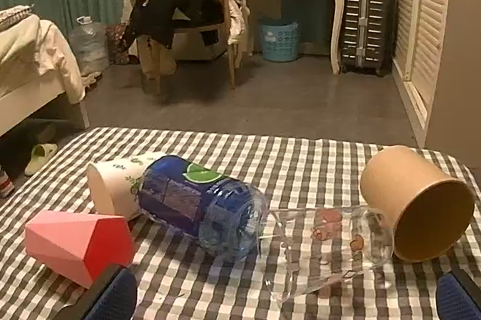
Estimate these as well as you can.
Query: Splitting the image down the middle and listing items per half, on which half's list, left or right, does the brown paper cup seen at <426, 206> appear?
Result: right
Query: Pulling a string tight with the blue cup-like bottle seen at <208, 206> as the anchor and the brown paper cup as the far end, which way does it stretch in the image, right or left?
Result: right
